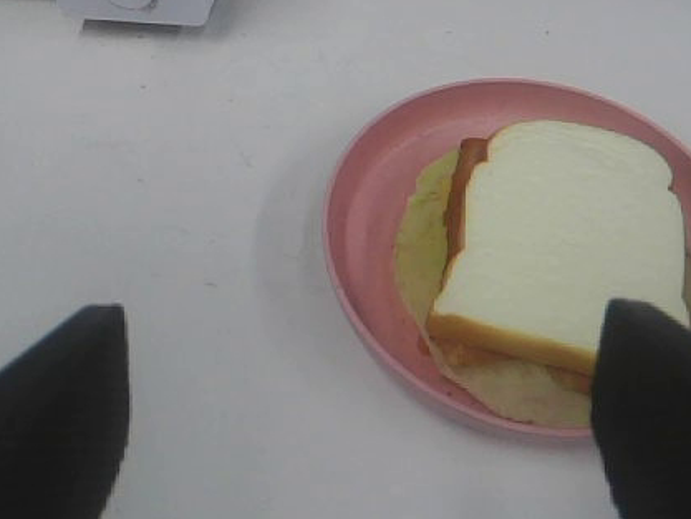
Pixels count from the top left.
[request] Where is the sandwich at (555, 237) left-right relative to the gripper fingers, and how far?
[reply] right: 9.5 cm
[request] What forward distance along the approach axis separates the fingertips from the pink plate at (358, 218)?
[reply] 29.6 cm
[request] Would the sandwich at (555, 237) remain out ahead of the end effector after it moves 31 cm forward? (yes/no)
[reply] no
